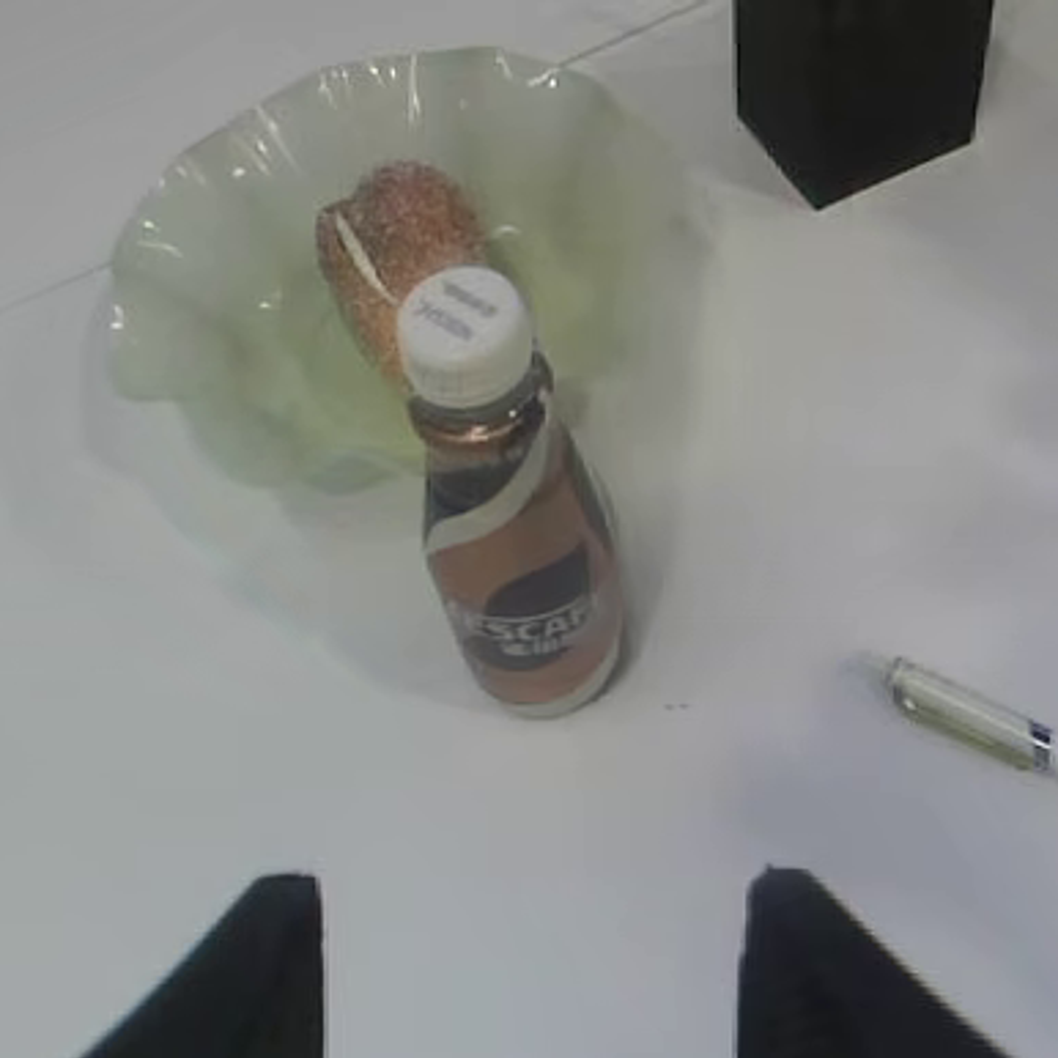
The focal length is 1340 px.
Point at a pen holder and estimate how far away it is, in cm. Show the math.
Location: (856, 83)
Edges: (735, 105), (979, 105)
Size in the image = 979 - 735 = 244 px
Real size ~ 9.7 cm
Distance from the camera = focal length * real size / size in the image = 1340 * 9.7 / 244 = 53.3 cm
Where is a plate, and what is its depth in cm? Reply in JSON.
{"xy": [201, 305], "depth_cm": 53.3}
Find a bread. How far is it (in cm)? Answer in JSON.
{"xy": [379, 220], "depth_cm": 49.1}
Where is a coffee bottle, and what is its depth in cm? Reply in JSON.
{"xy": [516, 522], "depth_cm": 35.9}
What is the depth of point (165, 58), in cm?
67.1
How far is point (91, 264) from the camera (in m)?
0.602
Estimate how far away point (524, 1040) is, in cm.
39.4
